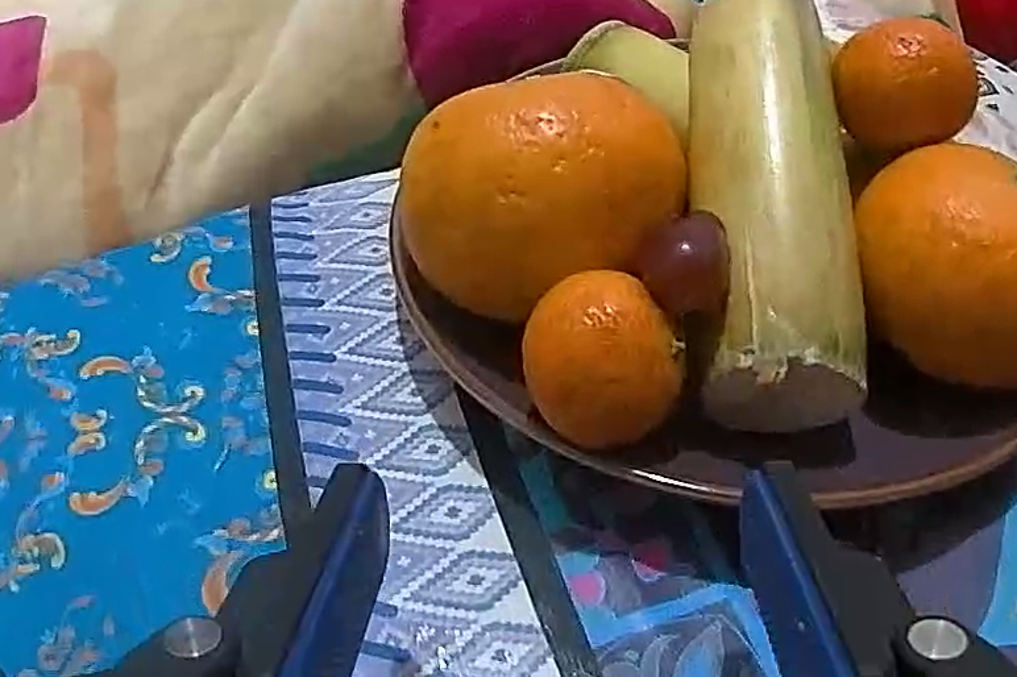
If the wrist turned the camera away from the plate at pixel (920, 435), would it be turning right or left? Left
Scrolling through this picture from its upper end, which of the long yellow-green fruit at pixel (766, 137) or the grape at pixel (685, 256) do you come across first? The long yellow-green fruit
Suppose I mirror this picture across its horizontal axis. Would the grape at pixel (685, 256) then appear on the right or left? Right
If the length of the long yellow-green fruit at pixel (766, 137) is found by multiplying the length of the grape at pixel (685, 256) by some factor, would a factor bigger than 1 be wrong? No
